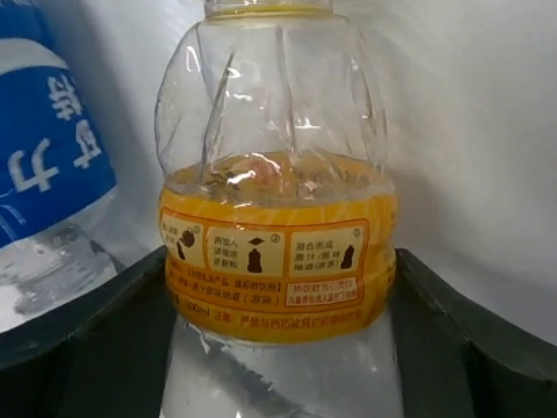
<question>Guess how far the yellow-capped bottle at column 273, row 223 is from the lens. I need it in cm.</question>
<answer>10.2</answer>
<question>How far is point column 37, row 143 from me, looking through this camera, in cm?</question>
<answer>14.6</answer>
<question>Guess how far point column 61, row 181 is from the lens. I need it in cm.</question>
<answer>15.1</answer>
